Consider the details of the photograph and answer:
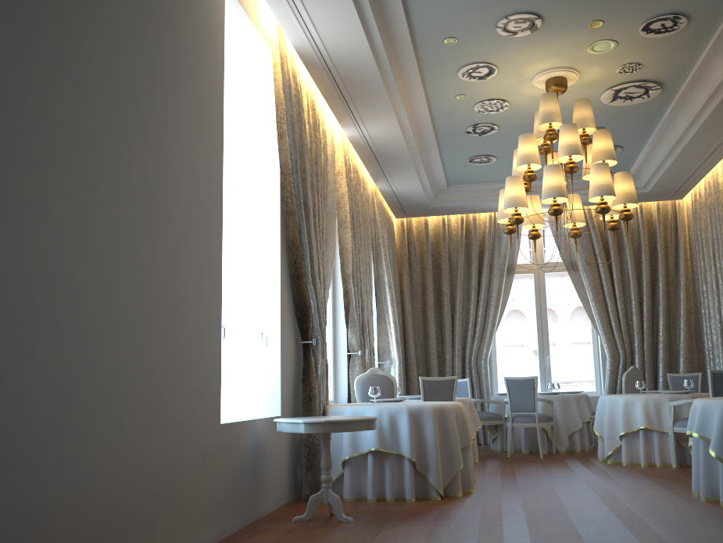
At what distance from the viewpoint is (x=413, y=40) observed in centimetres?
677

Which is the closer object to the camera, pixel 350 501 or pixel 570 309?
pixel 350 501

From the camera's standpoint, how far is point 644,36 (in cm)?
678

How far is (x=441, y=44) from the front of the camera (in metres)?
6.85

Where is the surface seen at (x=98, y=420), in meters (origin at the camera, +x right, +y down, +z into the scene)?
(-1.25, 0.71, 3.30)

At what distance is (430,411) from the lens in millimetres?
6277

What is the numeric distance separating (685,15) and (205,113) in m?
4.55

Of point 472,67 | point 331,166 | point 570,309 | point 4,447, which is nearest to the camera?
point 4,447

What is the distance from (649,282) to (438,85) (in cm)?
605

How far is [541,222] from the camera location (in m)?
7.84

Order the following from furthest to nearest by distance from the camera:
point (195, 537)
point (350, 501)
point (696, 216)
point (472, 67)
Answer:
point (696, 216), point (472, 67), point (350, 501), point (195, 537)

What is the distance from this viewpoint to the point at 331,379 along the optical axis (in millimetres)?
8816

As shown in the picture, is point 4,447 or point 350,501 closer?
point 4,447

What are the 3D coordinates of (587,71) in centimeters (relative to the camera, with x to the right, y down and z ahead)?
(245, -216, 752)

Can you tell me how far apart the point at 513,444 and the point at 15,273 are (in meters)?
8.51

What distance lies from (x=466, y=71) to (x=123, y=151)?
4687mm

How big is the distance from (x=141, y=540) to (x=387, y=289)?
7616 mm

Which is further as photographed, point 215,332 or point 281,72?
point 281,72

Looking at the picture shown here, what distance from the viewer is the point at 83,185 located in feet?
10.8

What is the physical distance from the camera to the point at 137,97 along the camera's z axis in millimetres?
3849

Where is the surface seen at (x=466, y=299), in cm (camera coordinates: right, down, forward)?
(188, 50, 1240)

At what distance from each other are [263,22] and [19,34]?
140 inches

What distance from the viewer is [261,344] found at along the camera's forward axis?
6.21 m
